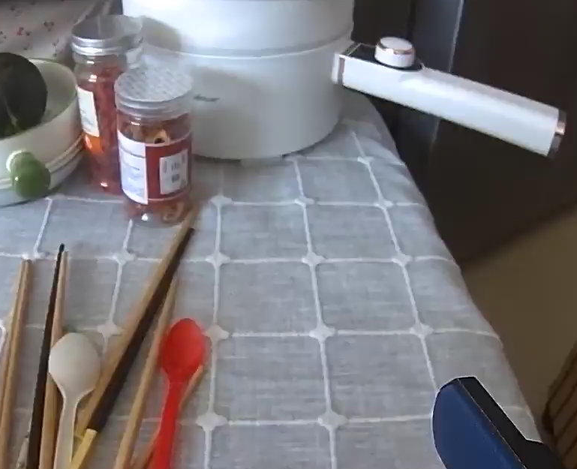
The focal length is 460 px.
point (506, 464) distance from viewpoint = 80 millimeters
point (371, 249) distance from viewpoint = 445 millimeters
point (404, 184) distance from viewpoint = 519 millimeters
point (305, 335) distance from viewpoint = 376 millimeters
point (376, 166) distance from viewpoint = 535 millimeters
